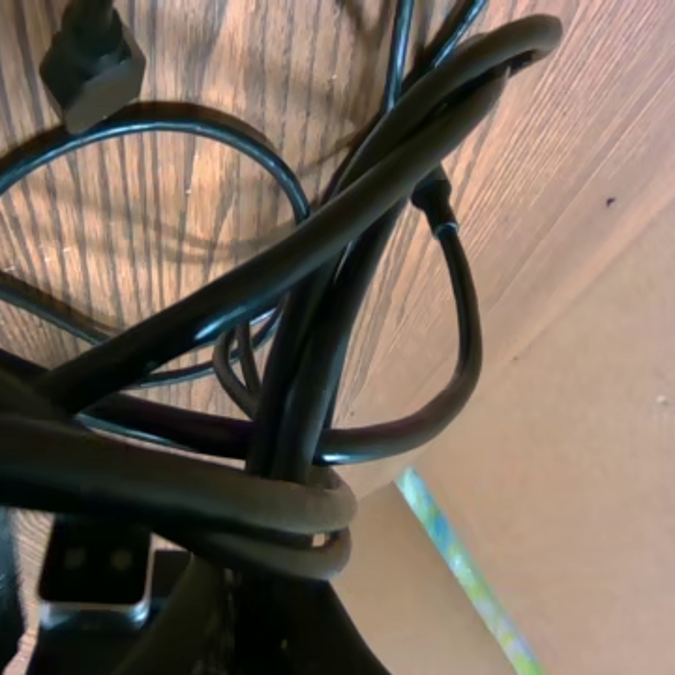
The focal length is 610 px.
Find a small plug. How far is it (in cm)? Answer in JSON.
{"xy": [92, 66], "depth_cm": 10.8}
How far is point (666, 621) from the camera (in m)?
0.614
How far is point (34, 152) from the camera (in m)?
0.130
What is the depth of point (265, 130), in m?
0.162
